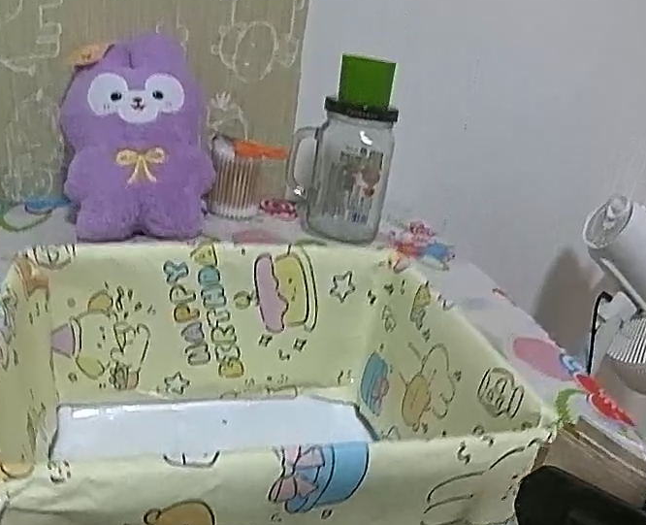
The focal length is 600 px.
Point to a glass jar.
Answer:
[354,164]

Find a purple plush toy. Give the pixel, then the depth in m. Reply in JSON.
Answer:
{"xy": [134, 153], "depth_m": 0.509}

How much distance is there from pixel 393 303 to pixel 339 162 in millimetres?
298

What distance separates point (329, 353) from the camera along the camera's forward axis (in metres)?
0.32

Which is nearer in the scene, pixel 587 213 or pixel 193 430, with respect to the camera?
pixel 193 430

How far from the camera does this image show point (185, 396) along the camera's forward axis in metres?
0.30

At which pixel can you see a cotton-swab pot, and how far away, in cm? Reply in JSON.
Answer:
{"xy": [242, 184], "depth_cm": 60.4}

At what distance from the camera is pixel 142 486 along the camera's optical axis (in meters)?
0.14

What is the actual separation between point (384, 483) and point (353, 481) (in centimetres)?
1.1

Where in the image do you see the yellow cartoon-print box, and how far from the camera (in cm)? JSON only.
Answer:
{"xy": [218, 503], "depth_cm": 14.4}

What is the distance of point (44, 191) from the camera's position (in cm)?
61.1

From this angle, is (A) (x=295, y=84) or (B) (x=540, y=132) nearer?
(A) (x=295, y=84)

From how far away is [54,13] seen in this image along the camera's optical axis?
54.3cm

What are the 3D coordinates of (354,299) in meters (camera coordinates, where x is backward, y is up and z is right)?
(-0.309, -0.019, 0.016)

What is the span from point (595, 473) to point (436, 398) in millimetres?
130

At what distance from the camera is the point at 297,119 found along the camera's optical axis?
0.68m

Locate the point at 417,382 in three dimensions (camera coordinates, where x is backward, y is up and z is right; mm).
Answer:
(-272, -54, 44)

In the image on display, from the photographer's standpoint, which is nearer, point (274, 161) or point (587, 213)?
point (274, 161)

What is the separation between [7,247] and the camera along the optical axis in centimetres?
48.3

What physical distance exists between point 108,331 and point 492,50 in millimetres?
637

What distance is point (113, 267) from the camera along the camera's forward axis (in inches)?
10.32
